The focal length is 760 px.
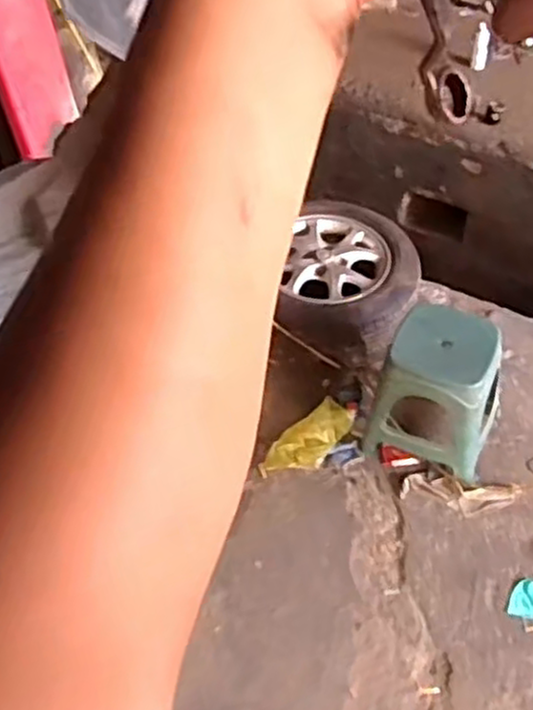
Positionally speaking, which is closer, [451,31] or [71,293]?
[71,293]

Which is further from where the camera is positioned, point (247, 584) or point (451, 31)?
point (247, 584)

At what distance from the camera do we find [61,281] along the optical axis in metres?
0.249

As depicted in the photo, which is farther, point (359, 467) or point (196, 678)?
point (359, 467)

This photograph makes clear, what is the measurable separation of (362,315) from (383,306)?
68mm

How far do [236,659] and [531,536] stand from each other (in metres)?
0.737

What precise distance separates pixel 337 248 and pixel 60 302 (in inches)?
79.62

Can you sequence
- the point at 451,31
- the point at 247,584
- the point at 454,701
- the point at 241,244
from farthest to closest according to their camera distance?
the point at 247,584
the point at 454,701
the point at 451,31
the point at 241,244

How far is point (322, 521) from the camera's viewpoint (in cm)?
180.4

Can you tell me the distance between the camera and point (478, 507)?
1796 millimetres

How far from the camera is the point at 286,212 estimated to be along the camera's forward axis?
0.261 metres

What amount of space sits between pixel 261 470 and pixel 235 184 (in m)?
1.663

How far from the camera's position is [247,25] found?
0.229 m

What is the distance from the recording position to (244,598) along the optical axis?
1706 mm

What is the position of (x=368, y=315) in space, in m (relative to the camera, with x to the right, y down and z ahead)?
(0.280, -0.107, 2.053)

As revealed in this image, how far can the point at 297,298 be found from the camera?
2.100 m

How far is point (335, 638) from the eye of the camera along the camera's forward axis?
1624mm

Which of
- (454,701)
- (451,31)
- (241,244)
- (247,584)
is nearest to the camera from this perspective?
(241,244)

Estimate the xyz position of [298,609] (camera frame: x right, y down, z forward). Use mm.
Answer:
(73, 566, 1674)

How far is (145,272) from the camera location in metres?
0.244

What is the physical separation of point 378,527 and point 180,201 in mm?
1644

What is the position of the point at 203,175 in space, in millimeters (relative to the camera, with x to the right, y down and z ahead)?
(-18, -55, 239)

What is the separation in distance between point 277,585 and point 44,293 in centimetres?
156.3
